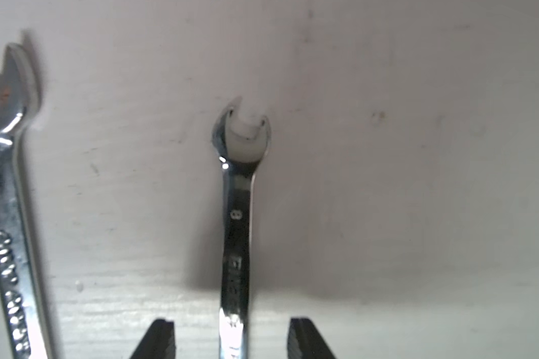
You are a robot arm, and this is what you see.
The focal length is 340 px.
Distance and direction, both horizontal and vertical, from the gripper's aim to the thin wrench @ (237,219)? Report lengths in mm. Answer: 3 right; 23 up
What is the forward (approach-axis) distance from the jaw tips to the thin wrench @ (237,219)? Report lengths in mm. Answer: 19
